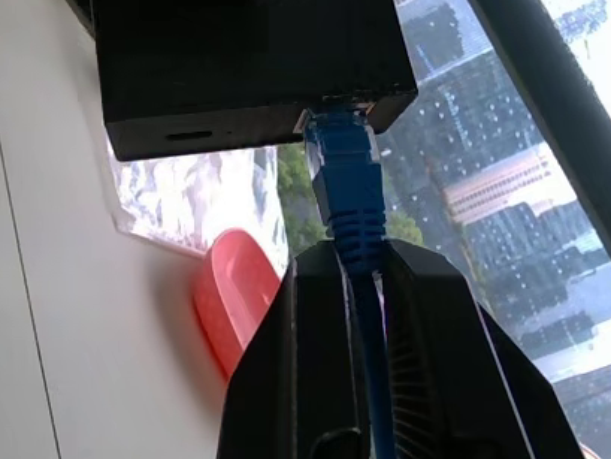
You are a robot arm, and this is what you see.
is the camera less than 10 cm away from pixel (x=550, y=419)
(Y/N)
Y
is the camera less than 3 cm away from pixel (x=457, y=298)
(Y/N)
N
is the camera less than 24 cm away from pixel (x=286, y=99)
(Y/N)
Y
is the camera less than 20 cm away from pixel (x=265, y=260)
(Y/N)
N
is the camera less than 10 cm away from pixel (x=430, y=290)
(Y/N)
Y
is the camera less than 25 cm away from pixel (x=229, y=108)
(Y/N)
Y
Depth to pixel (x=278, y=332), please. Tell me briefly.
That's 7.2 cm.
